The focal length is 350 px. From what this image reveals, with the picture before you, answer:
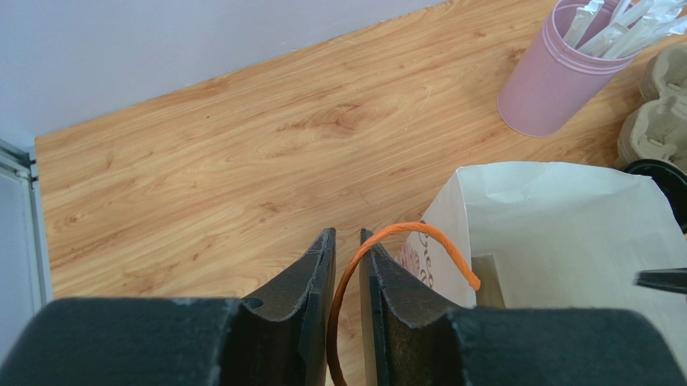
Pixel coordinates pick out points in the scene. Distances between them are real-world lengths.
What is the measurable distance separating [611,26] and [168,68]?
53.6 cm

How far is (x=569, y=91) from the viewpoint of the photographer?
41.3cm

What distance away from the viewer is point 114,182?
48.5cm

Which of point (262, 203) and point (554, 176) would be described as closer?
point (554, 176)

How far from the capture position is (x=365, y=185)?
18.95 inches

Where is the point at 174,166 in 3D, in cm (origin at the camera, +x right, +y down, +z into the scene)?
(-24.7, -4.2, 49.3)

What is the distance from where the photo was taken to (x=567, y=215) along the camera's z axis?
0.243 meters

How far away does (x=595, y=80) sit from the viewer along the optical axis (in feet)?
1.282

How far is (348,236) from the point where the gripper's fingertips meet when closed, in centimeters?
30.9

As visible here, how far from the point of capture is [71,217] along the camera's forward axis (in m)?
0.467

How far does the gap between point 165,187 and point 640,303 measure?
0.514m

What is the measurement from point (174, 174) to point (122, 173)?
0.247ft

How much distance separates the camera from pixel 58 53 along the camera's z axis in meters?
0.419

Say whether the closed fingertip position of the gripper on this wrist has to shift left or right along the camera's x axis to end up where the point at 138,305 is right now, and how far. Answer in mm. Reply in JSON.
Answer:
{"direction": "left", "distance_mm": 19}

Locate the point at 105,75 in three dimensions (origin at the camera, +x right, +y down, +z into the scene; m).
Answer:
(-0.330, -0.164, 0.469)

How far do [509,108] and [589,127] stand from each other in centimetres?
13.2

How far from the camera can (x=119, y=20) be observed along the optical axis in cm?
41.4

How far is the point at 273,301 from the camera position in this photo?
0.243 ft

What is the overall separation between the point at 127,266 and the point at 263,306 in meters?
0.464

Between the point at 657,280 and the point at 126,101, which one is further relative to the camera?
the point at 126,101

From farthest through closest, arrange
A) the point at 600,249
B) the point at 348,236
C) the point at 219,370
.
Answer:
1. the point at 348,236
2. the point at 600,249
3. the point at 219,370

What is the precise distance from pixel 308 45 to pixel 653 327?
23.63 inches

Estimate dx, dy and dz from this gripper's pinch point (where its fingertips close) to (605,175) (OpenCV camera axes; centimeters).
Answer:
(15.3, -3.1, 5.5)

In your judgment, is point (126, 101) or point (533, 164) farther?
point (126, 101)

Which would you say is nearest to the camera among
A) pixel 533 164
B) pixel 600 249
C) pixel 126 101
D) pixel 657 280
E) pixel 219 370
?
pixel 219 370

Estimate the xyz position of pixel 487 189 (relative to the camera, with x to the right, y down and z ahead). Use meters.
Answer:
(0.085, -0.004, 0.214)

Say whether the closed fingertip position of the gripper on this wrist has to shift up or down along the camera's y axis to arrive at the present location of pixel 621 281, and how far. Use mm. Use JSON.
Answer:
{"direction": "down", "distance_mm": 34}
